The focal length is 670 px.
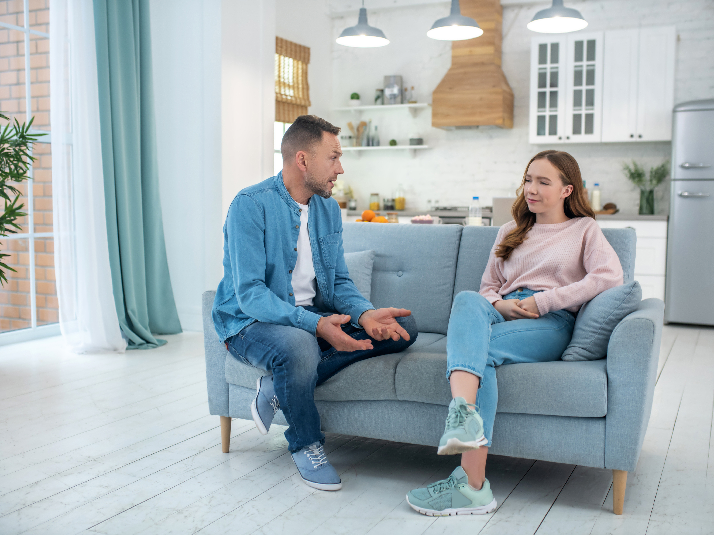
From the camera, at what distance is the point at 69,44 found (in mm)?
3916

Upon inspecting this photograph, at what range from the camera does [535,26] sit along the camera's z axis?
392cm

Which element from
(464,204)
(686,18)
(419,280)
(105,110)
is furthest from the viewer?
(464,204)

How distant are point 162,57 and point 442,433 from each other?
3559mm

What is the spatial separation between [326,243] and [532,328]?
73cm

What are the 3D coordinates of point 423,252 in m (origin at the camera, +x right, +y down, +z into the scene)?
(0.27, -0.06, 2.66)

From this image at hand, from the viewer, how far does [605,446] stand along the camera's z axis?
183cm

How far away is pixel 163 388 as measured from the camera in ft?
10.3

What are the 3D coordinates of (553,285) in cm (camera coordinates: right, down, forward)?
(64, 6, 217)

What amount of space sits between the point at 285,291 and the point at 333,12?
17.1ft

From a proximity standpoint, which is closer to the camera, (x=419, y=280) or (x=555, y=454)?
(x=555, y=454)

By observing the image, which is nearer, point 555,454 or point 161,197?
point 555,454

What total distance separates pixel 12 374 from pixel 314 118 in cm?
221

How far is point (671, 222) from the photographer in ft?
16.5

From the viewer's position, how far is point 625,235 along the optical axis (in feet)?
7.76

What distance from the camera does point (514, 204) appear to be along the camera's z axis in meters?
2.36

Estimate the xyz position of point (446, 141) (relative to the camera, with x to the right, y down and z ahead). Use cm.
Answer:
(86, -120, 638)

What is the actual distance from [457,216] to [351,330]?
150 inches

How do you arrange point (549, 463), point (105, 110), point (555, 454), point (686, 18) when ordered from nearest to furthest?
point (555, 454) → point (549, 463) → point (105, 110) → point (686, 18)

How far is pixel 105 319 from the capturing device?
3935mm

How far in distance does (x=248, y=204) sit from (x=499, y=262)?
2.96ft

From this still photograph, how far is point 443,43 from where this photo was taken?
6.28 m

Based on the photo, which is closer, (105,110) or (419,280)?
(419,280)
